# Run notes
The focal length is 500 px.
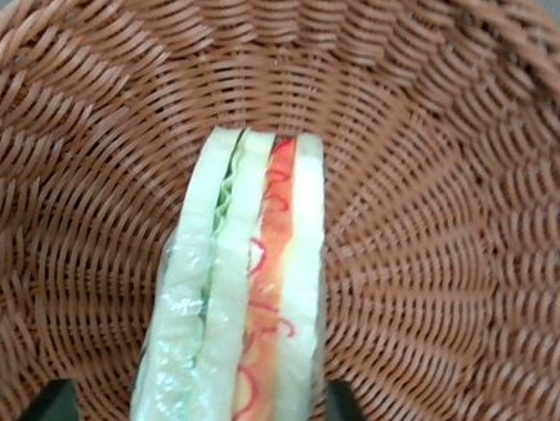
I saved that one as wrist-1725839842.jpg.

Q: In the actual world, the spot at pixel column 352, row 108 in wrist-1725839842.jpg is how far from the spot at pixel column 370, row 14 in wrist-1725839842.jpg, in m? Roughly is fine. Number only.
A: 0.04
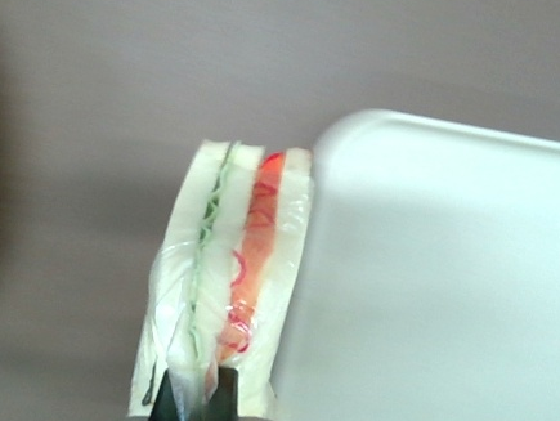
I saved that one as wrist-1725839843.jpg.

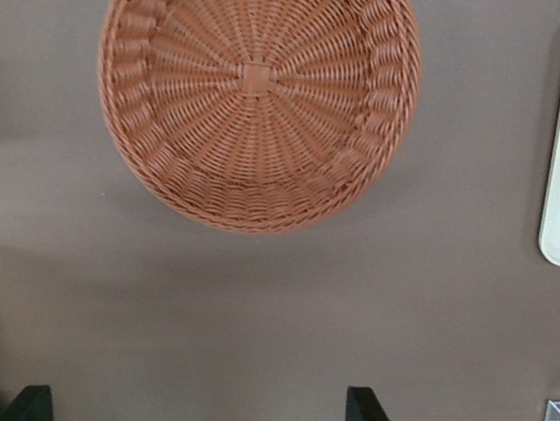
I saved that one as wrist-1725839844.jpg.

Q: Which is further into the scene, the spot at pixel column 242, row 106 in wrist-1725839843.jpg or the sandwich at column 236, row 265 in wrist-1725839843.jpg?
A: spot at pixel column 242, row 106 in wrist-1725839843.jpg
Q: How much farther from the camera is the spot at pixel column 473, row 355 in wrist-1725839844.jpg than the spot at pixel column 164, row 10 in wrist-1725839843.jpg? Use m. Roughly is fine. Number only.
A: 0.37
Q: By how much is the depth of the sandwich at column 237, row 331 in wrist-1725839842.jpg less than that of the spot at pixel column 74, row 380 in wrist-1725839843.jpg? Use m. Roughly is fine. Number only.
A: 0.13
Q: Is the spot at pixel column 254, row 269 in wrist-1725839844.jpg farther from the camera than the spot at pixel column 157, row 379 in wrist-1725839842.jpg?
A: Yes
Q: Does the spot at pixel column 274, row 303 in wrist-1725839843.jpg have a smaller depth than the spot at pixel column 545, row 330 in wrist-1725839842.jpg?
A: Yes
